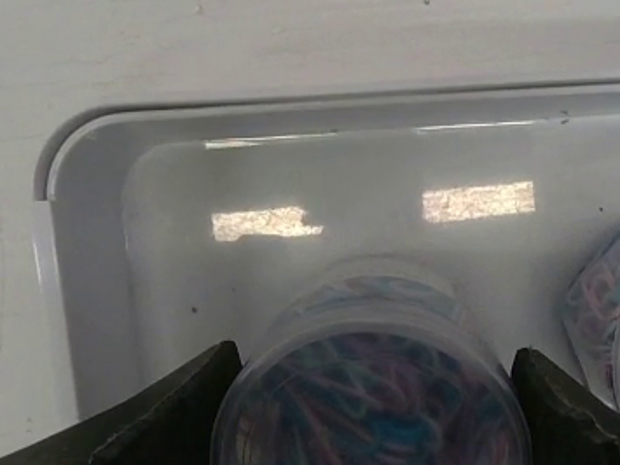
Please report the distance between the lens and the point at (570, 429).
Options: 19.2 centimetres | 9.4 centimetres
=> 9.4 centimetres
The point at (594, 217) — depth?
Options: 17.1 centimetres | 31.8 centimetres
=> 17.1 centimetres
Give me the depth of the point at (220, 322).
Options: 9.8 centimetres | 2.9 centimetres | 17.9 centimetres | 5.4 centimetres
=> 17.9 centimetres
